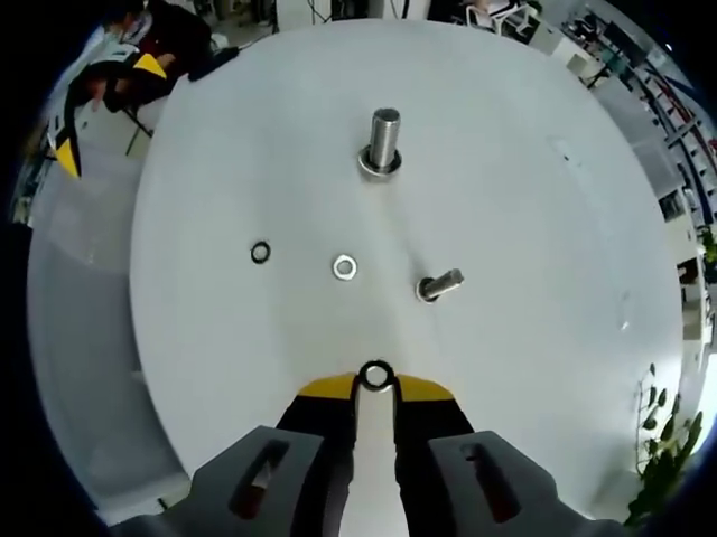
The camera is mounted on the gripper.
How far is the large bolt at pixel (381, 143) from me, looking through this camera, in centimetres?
Maybe 15.2 centimetres.

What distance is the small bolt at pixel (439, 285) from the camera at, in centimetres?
Close to 14.2 centimetres.

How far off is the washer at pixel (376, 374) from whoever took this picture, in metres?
Close to 0.118 metres.

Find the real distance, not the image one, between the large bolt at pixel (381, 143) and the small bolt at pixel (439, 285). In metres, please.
Best guess: 0.107 metres.

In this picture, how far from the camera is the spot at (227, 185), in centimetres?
Estimated at 19.1 centimetres.

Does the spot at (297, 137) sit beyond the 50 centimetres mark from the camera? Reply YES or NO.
NO

